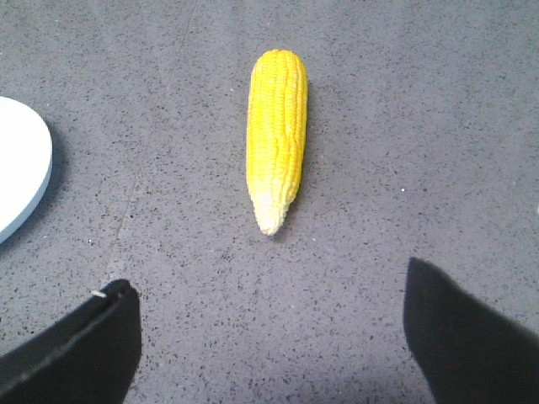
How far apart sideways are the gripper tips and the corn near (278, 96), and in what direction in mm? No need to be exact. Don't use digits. Five millimetres to the right
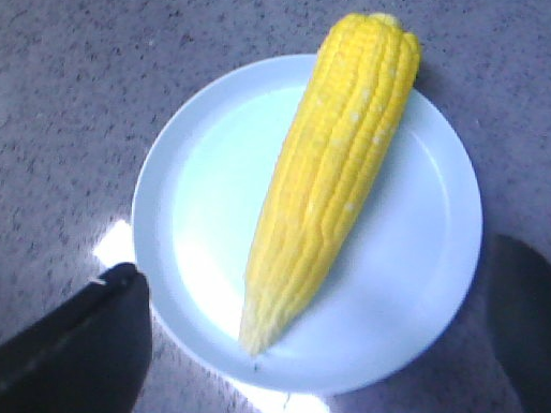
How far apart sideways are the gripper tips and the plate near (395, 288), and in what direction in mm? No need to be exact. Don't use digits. Forty millimetres to the right
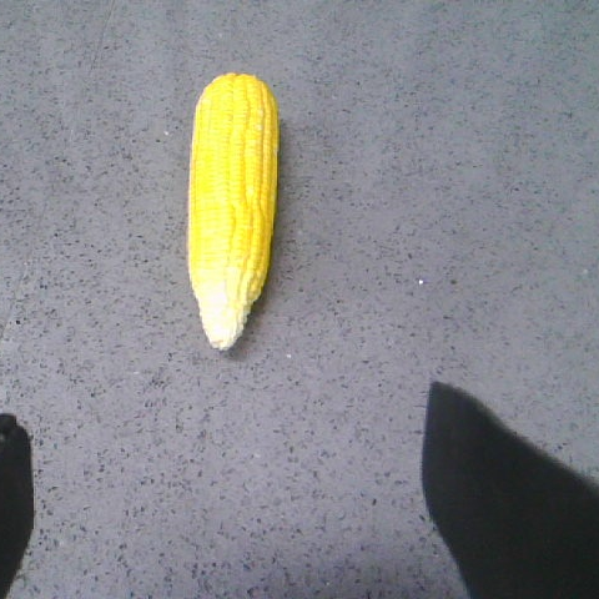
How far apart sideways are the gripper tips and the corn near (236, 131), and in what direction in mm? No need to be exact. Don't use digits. Five millimetres to the right
